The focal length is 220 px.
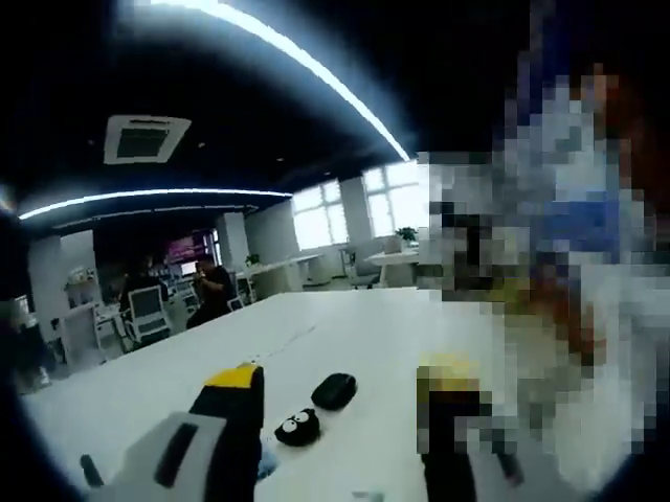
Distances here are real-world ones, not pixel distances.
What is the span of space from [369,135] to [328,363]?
3830mm

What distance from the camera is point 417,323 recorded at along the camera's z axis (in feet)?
1.95

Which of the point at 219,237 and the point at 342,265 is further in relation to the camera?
the point at 219,237

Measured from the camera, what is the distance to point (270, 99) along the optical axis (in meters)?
1.86

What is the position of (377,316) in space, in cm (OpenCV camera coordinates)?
(12.5, 17.2, 72.3)

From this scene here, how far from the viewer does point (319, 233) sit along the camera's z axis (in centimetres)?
586.1

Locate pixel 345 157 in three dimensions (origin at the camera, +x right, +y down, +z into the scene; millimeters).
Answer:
(117, -2208, 4139)

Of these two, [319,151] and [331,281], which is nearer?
[319,151]

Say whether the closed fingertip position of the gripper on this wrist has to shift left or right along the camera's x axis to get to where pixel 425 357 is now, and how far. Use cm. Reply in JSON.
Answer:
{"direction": "right", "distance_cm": 18.3}

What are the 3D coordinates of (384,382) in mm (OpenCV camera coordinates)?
(83, 219, 367)

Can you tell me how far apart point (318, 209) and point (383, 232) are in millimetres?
1896

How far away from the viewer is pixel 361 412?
0.972 feet

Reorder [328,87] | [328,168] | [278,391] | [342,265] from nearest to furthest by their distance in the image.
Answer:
1. [278,391]
2. [328,87]
3. [328,168]
4. [342,265]

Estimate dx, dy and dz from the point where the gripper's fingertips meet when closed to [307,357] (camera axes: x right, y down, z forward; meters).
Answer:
(-0.081, 0.182, 0.396)

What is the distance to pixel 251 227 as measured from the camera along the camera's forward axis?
695.3cm

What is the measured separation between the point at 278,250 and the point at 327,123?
4458 mm

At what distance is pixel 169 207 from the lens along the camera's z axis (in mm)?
4043

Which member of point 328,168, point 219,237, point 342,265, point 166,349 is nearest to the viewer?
point 166,349

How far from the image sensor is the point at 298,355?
0.54 m

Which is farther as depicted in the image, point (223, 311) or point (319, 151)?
point (319, 151)

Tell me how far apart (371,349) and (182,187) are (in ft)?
14.36

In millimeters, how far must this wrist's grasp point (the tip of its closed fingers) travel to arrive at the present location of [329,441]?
234

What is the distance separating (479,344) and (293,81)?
100.59 inches

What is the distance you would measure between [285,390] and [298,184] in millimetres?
5476

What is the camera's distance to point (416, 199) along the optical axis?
4577 mm

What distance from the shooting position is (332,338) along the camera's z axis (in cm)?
61.3

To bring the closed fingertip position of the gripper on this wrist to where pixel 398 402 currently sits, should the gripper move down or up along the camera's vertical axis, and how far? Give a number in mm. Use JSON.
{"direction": "down", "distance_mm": 174}
